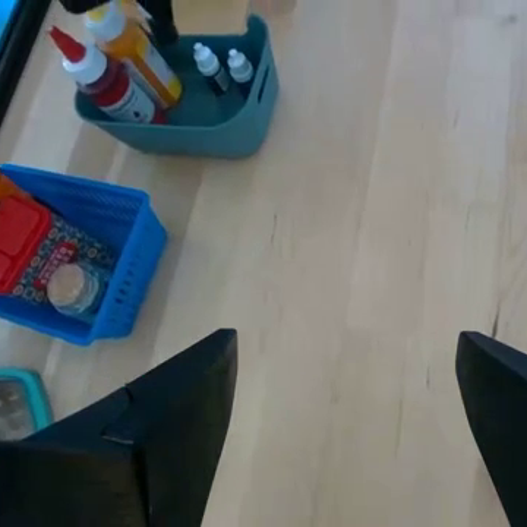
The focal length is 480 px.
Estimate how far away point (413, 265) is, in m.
0.33
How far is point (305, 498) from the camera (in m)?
0.30
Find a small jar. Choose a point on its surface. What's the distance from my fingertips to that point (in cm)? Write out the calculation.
Where the fingertips would meet: pixel (345, 350), depth ~ 11.0 cm
Small jar: pixel (78, 284), depth ~ 32.1 cm
Forward = object depth - fingertip depth = 32.1 - 11.0 = 21.1 cm
Right of the fingertips ~ -16.2 cm
Down from the fingertips ~ -0.8 cm
Total distance = sqrt(forward**2 + right**2 + down**2) = sqrt(21.1**2 + (-16.2)**2 + (-0.8)**2) = 26.6 cm
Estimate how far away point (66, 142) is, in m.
0.45
